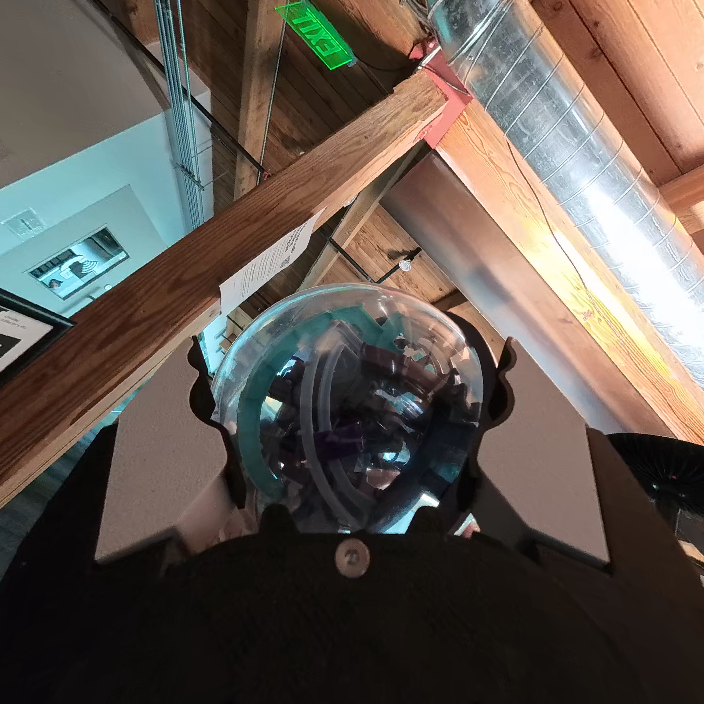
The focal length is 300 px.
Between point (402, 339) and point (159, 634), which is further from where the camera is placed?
point (402, 339)

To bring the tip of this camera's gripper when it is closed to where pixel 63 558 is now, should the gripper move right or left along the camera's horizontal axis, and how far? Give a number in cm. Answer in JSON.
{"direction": "left", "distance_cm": 5.1}

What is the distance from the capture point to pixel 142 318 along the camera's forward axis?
2.332 ft

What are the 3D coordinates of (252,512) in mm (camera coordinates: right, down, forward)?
(-41, 65, 120)

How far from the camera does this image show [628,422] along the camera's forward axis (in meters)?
2.15

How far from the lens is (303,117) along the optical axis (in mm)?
2526

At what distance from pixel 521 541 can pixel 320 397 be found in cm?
8.5

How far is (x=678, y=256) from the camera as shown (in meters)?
1.14

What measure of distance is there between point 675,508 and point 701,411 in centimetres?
144.6

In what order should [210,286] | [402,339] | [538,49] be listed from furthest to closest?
[538,49]
[210,286]
[402,339]

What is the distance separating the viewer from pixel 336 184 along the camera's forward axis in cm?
101.7

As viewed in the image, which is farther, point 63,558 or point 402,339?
point 402,339

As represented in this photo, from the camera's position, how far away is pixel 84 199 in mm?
2660

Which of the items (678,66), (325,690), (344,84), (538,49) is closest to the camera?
(325,690)

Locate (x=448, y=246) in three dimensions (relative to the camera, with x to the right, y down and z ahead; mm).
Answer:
(489, -532, 1489)

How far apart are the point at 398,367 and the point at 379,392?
1.4cm

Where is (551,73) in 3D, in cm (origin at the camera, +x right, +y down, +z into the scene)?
(67.1, -93.6, 99.3)

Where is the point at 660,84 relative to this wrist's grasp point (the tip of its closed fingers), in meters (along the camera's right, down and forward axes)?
(1.405, -1.202, 1.192)

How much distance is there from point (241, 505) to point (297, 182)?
1.07m

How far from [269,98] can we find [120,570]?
133.59 inches

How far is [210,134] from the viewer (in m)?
3.33

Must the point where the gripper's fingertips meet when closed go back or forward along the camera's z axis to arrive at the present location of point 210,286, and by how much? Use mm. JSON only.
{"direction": "forward", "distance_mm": 634}

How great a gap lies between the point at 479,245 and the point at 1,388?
1810mm

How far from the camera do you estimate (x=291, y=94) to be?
2441 mm

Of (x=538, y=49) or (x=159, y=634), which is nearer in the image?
(x=159, y=634)

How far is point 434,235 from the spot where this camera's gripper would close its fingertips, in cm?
147.5

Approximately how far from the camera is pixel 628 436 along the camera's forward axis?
883mm
